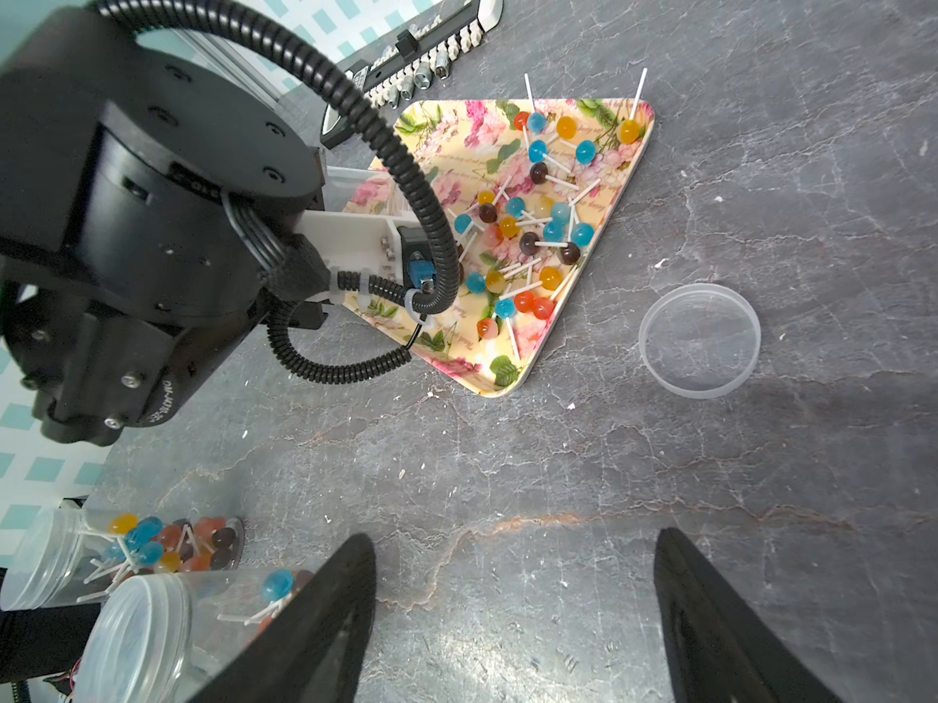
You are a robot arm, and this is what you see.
Moving forward 400 mm along where it's aimed, does the hand stay short of the floral tray at [505, 373]? Answer yes or no. No.
Give me the side offset to the floral tray at [505, 373], measured from the fingertips. A rough figure will do. Left 5 mm.
